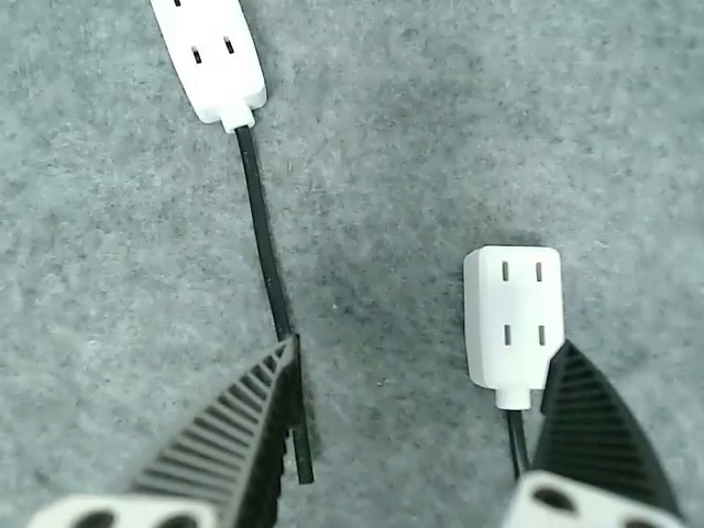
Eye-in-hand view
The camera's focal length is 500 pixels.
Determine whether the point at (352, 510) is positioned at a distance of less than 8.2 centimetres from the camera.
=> No
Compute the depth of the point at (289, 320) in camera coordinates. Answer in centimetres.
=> 16.5
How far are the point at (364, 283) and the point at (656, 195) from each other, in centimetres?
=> 10.5
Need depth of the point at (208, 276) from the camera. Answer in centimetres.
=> 16.2
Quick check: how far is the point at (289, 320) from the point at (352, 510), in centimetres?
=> 6.5
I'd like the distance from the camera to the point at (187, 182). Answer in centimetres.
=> 16.1
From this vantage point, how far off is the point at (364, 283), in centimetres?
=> 16.6
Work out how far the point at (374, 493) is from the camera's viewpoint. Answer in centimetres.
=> 16.8
